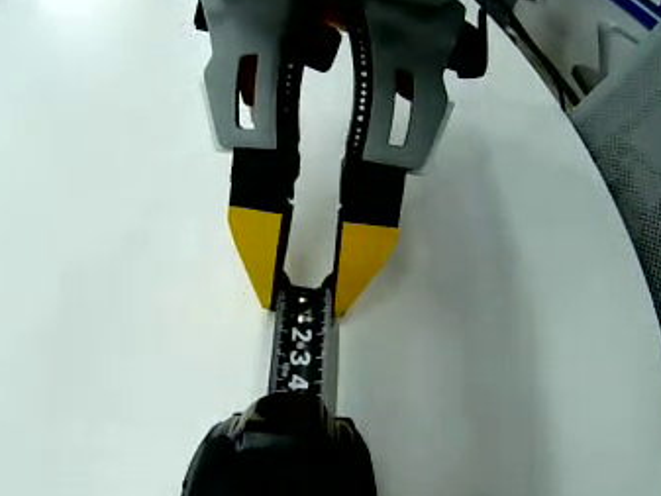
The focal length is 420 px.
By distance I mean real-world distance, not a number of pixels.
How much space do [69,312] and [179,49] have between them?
0.853 feet

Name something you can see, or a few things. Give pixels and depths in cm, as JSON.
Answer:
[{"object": "black numbered tape blade", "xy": [295, 351], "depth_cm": 16.4}]

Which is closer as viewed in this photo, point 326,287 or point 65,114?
point 326,287

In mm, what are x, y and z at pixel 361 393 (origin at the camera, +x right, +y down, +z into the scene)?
(13, 58, 161)

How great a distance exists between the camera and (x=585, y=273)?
0.680 ft

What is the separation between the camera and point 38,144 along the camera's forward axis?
25.2 centimetres

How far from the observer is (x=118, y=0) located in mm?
439

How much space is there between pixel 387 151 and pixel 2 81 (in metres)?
0.445

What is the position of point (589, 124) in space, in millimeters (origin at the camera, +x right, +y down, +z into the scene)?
(230, -118, 307)

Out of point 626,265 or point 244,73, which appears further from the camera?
point 626,265

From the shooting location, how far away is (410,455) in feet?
0.483

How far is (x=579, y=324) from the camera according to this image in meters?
0.188

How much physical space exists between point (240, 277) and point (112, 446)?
3.77 inches

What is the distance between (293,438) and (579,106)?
1.272 feet

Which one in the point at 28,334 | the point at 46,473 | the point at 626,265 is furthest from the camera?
the point at 626,265

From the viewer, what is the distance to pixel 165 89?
28.5 cm

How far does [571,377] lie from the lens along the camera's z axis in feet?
0.560

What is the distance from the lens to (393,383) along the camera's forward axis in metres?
0.165
